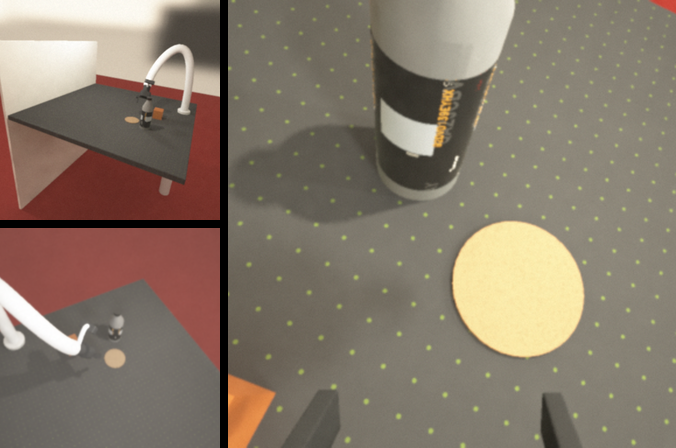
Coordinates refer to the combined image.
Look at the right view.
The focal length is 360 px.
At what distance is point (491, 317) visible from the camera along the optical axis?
23.5 cm

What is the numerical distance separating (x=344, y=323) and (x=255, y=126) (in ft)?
0.511

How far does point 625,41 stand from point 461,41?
322 mm

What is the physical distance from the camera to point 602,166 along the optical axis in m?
0.306

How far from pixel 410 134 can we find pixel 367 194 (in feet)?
0.258

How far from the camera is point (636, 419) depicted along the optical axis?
8.98 inches

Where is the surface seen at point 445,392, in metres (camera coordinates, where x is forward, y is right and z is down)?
(0.217, -0.004, 0.100)

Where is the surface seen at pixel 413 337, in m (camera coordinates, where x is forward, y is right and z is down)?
(0.227, -0.023, 0.070)

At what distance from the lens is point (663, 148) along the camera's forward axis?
1.070ft

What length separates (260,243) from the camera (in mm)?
235

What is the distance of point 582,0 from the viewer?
39.3 centimetres

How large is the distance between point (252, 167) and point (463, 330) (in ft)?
0.589

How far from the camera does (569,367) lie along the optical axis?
234 mm

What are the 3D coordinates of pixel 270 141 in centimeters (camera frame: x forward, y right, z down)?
(26.4, -12.8, -5.8)

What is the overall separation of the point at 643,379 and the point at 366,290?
19.4 centimetres

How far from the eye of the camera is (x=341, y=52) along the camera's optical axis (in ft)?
1.009

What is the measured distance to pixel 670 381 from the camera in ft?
0.792
